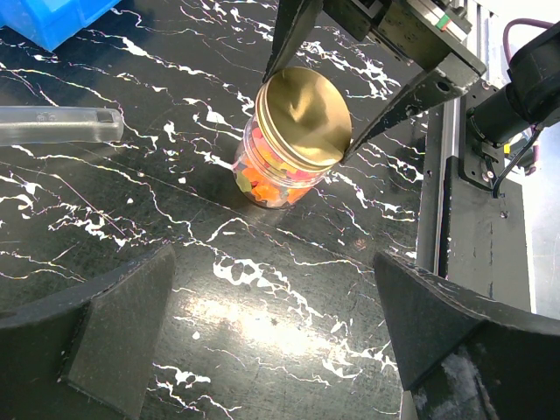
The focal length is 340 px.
**What is the distance between the camera and the spot at (189, 235)?**
It's 11.7 in away.

**How far does the spot at (486, 115) lie from the point of view of this shot?**
Estimated at 17.7 in.

**Tell me the distance from the camera to the spot at (371, 34).**
Roughly 10.1 in.

